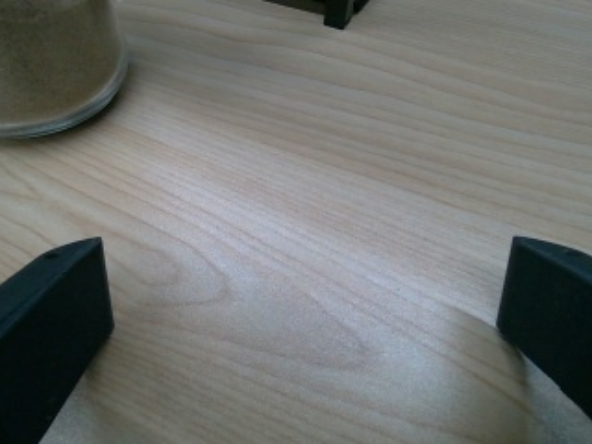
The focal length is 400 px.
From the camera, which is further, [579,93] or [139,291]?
[579,93]

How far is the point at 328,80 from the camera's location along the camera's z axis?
7.49 inches

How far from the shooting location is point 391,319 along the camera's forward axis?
124 millimetres

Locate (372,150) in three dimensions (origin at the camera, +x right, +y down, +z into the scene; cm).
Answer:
(3.1, -2.9, 16.5)

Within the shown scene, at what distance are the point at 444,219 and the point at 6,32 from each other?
161mm

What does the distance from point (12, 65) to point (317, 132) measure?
4.51 inches

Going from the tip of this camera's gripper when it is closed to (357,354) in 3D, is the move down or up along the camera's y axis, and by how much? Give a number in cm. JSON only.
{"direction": "down", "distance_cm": 3.2}

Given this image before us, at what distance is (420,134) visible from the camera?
6.81 inches

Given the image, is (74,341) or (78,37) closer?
(74,341)

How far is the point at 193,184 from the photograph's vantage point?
5.86 inches

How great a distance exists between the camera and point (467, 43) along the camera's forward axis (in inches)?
8.53

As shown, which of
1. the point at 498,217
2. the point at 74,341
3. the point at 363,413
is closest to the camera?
the point at 74,341

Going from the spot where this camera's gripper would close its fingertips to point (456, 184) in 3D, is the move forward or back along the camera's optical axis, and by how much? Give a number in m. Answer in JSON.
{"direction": "forward", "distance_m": 0.045}

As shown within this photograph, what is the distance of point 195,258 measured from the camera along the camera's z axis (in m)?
0.131

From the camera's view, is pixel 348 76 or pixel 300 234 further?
pixel 348 76

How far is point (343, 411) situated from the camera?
0.354 feet

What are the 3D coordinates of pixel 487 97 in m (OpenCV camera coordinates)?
(0.087, -0.057, 0.190)

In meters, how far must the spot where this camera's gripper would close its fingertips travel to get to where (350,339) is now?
0.033

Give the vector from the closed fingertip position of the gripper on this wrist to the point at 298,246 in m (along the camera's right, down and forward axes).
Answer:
(0.000, 0.002, 0.024)

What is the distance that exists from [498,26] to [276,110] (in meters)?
0.143

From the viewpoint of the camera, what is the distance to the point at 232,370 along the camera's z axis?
0.365 feet

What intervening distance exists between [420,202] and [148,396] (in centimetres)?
11.1

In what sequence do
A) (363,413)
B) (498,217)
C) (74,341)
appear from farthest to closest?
(498,217) > (363,413) > (74,341)

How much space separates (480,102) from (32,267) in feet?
0.611

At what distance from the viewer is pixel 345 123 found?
174 mm

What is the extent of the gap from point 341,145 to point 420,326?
0.256ft

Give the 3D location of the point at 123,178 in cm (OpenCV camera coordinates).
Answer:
(-6.6, -1.6, 14.8)
